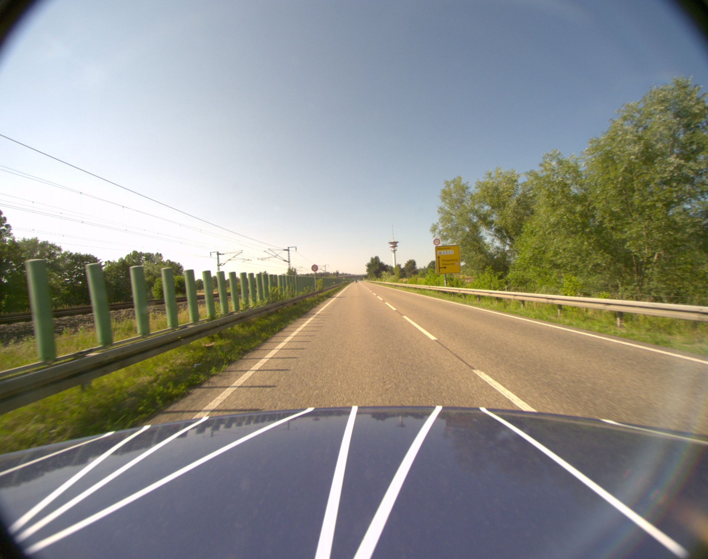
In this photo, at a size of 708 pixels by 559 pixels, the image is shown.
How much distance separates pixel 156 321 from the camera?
1514cm

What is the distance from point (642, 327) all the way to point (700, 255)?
7750 mm

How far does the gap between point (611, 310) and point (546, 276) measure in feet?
34.5

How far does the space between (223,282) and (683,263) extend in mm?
17239

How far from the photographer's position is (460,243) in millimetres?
27057

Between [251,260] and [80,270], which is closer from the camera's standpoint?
[251,260]

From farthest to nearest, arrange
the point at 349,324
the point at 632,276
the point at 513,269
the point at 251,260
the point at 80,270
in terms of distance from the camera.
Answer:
the point at 80,270 > the point at 251,260 > the point at 513,269 > the point at 632,276 > the point at 349,324

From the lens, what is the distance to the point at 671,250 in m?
11.8

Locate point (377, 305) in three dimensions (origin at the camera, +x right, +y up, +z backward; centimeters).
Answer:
(136, -141, -1495)

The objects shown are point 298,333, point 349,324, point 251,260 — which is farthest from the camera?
point 251,260

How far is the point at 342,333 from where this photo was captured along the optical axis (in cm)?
767

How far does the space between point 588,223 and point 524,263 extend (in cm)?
590

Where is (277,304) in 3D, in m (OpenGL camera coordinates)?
(-3.48, -1.01, -11.17)

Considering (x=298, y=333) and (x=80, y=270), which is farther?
(x=80, y=270)

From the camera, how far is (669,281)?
11.5 metres

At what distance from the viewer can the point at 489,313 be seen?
10576 mm

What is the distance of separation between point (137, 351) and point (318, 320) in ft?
20.8

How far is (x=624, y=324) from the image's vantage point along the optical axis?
273 inches

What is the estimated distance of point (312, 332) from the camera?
8088mm

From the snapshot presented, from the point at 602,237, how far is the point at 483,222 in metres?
13.0

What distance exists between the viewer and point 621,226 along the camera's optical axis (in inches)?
425

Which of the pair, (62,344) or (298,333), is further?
(62,344)

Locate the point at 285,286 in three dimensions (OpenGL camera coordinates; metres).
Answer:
(-3.61, -0.22, -12.89)
